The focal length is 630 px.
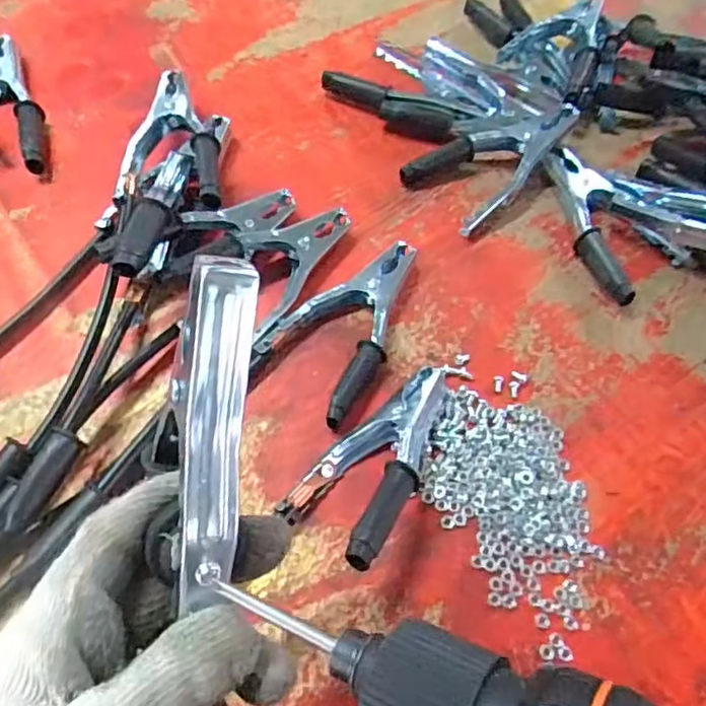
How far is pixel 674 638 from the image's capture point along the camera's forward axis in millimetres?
366

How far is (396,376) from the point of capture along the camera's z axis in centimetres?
43.6

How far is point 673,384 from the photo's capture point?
1.452 ft

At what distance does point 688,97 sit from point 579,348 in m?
0.226

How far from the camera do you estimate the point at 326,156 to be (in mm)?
529

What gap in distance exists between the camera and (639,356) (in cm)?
45.5

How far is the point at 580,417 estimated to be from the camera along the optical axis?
43.1 centimetres

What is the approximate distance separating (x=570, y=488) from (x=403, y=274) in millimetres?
184

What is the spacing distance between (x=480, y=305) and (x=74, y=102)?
38.7 cm

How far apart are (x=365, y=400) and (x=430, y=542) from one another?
10.2 cm

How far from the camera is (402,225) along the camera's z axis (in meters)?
0.500

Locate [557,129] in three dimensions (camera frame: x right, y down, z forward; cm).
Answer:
(16.5, -18.1, 50.6)

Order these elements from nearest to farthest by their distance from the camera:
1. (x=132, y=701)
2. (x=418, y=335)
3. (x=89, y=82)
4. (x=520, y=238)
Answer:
(x=132, y=701), (x=418, y=335), (x=520, y=238), (x=89, y=82)

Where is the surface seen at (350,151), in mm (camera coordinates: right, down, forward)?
(-2, -171, 533)

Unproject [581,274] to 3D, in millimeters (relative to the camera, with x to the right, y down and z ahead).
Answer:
(177, -61, 486)

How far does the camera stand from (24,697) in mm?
179

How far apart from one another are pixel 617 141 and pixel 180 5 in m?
0.432

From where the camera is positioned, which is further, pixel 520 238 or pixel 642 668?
pixel 520 238

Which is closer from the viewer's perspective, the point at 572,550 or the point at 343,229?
the point at 572,550

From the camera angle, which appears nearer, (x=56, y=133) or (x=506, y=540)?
(x=506, y=540)

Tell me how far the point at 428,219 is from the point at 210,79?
242 mm

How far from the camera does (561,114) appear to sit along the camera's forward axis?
0.514 meters

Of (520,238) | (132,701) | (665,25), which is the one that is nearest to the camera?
(132,701)
